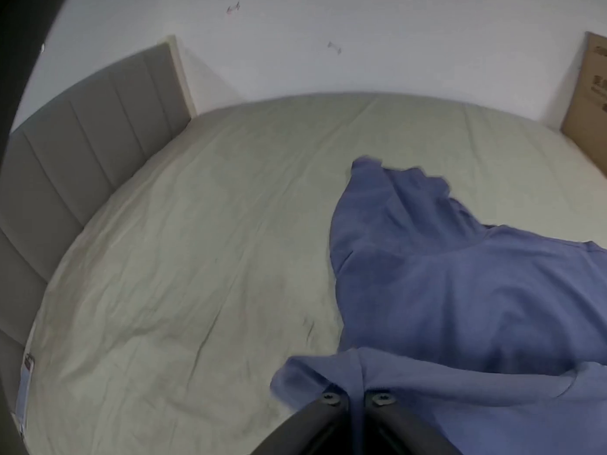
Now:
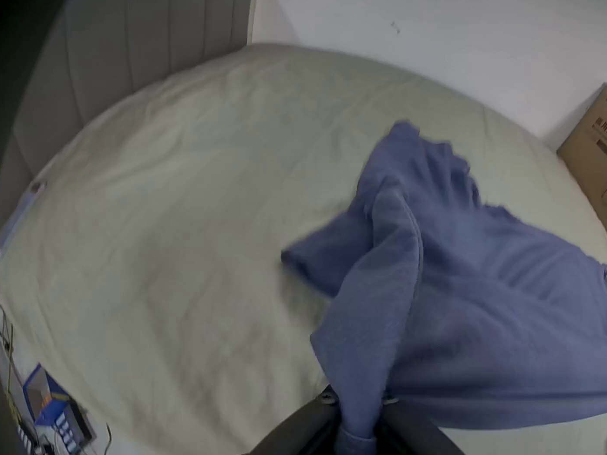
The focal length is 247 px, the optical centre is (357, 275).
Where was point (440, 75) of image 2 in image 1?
[405, 86]
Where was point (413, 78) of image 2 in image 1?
[372, 102]
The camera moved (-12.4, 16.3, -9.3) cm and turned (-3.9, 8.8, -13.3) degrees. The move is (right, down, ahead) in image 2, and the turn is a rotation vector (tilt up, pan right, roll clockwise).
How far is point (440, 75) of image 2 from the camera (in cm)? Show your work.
Match in image 1: (405, 86)
Lens distortion: too large to triangulate
Depth ≈ 75.2 cm
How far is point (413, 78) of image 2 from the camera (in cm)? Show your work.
Match in image 1: (372, 102)
Lens distortion: too large to triangulate
Depth ≈ 67.5 cm
